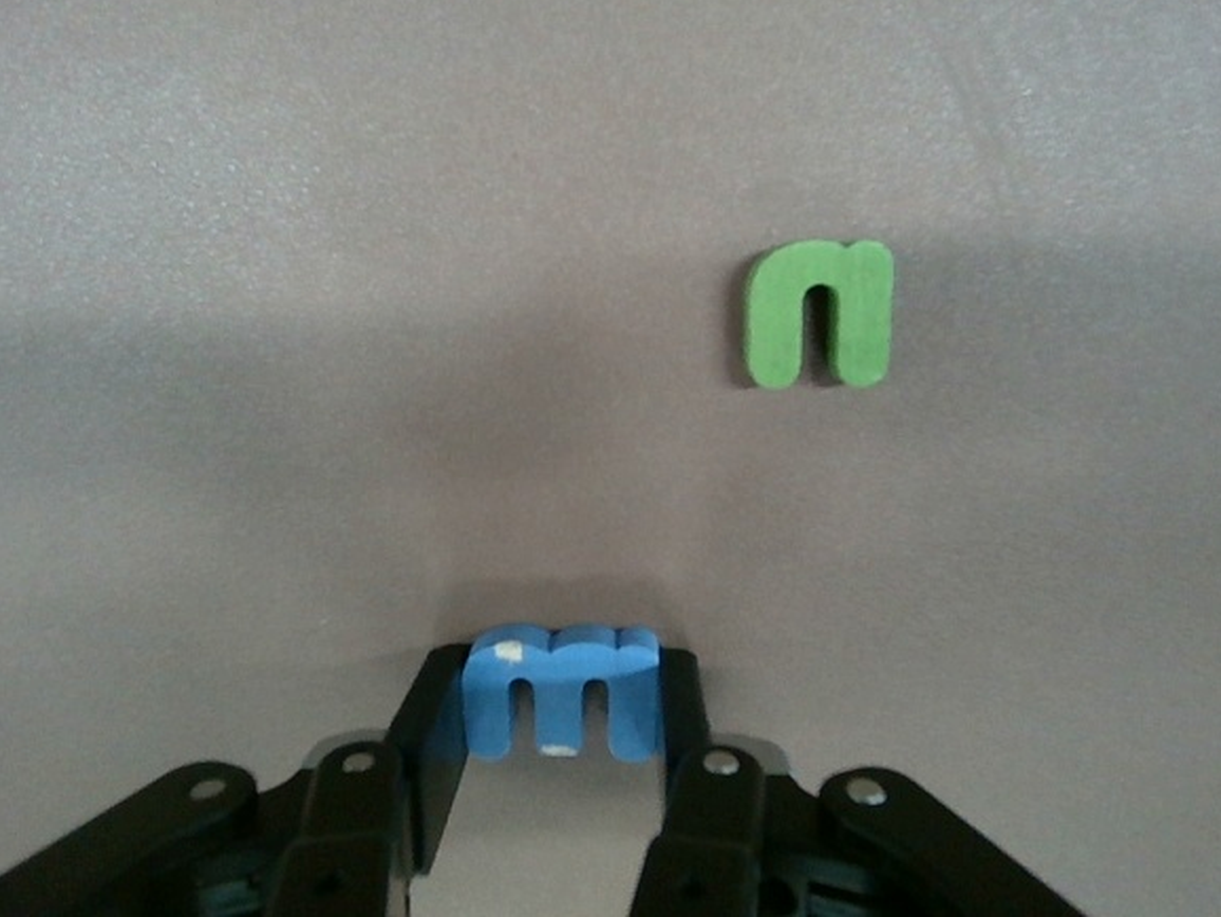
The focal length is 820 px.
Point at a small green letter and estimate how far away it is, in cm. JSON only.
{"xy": [854, 271], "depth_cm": 13.1}
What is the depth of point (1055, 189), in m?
0.136
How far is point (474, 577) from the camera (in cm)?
15.2
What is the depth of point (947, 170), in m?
0.136
